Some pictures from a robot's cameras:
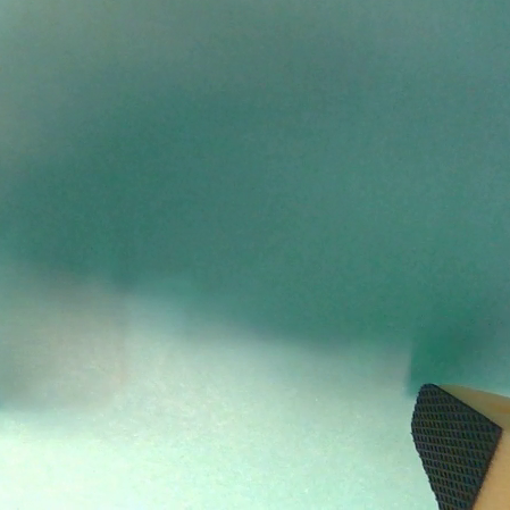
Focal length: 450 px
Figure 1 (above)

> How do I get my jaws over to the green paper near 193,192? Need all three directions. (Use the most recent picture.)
0.1 in to the left, 1.8 in up and 0.3 in forward in the gripper frame.
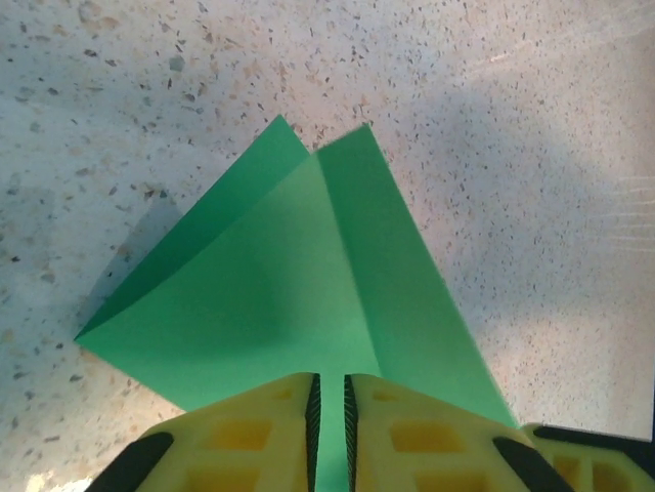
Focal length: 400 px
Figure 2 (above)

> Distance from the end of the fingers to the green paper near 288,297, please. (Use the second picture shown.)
Roughly 1.6 in.
